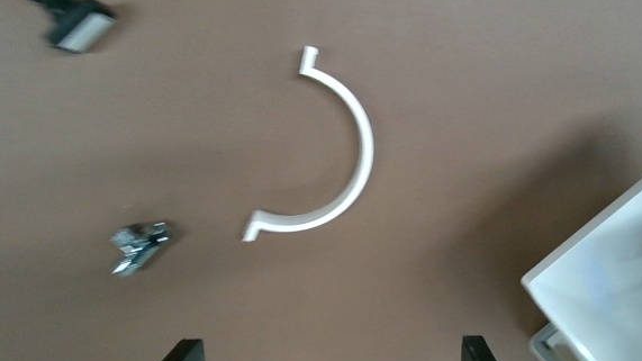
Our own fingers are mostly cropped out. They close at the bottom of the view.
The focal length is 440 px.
The Euclidean distance from the gripper fingertips to the white curved strip is twenty-eight centimetres.
